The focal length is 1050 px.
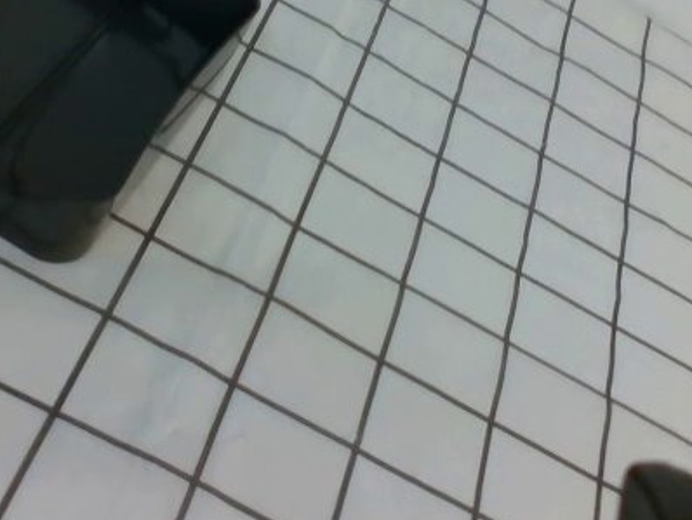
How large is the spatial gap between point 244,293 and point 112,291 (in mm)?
51

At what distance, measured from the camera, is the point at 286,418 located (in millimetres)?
362

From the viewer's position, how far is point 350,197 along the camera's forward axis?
43.5cm

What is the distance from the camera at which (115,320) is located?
0.350 m

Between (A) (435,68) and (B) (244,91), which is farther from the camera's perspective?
(A) (435,68)

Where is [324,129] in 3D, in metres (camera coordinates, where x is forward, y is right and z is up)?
(0.451, -0.009, 0.056)

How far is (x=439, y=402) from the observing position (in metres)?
0.399

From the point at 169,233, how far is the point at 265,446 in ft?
0.281

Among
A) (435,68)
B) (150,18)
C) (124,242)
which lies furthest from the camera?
(435,68)

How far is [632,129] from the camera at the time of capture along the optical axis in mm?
559

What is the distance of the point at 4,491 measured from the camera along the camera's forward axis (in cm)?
30.3

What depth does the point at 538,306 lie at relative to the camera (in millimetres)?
454

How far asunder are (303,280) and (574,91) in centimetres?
22.6

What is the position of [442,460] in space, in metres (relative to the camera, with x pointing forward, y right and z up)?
(0.385, 0.035, -0.072)

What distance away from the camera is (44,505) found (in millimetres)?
306

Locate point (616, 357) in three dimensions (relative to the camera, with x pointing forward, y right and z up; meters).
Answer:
(0.459, 0.114, -0.041)

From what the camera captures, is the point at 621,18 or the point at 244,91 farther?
the point at 621,18

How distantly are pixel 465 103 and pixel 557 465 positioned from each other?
0.597 ft

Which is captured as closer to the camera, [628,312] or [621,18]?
[628,312]

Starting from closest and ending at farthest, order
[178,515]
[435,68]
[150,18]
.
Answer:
[178,515] < [150,18] < [435,68]

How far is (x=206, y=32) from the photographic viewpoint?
0.432 metres

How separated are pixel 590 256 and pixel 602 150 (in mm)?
75

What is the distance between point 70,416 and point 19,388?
0.70 inches
